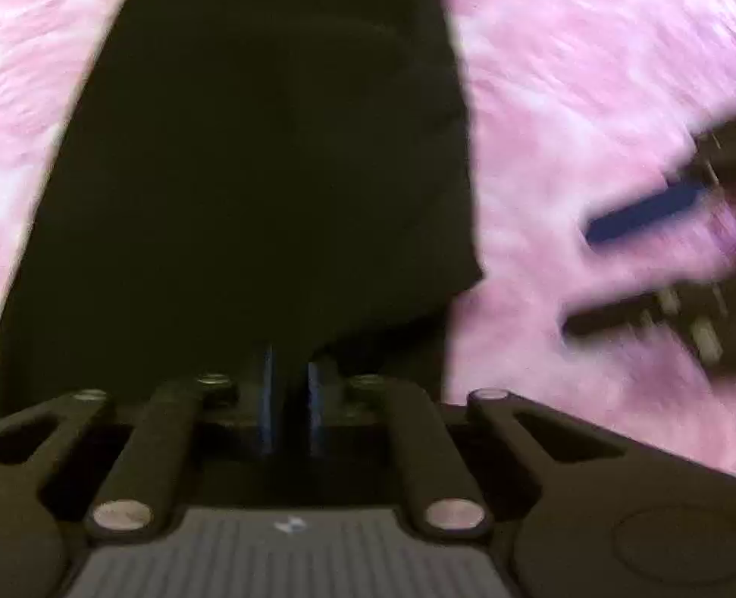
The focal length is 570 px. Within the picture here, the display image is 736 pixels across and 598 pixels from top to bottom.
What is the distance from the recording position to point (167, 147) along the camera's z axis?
256mm

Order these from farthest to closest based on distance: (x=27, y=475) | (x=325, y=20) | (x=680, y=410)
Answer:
(x=325, y=20) > (x=680, y=410) > (x=27, y=475)

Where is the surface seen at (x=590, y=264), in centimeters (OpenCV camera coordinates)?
(10.5, -1.4, 25.1)

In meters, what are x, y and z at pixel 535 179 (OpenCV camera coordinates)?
(0.085, -0.057, 0.270)

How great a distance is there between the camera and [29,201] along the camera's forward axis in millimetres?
271

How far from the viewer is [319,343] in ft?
0.712

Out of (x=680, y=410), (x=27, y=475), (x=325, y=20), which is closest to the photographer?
(x=27, y=475)

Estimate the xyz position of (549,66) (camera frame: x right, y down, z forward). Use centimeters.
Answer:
(11.2, -13.4, 30.5)

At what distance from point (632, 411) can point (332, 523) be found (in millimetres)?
198

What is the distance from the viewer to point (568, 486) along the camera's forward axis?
71 mm

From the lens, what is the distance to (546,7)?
0.331m

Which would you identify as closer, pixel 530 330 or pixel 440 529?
pixel 440 529

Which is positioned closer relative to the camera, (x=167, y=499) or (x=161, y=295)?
(x=167, y=499)

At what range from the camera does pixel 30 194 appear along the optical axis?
0.895ft

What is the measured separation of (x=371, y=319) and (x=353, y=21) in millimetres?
176

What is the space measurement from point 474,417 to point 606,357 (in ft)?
0.532

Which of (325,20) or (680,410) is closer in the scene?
(680,410)

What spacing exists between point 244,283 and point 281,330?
0.026 m

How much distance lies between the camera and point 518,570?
0.057 meters

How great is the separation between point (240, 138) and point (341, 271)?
8.7cm

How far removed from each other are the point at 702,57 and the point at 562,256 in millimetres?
212

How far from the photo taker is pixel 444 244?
246mm

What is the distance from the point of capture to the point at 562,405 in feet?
0.735
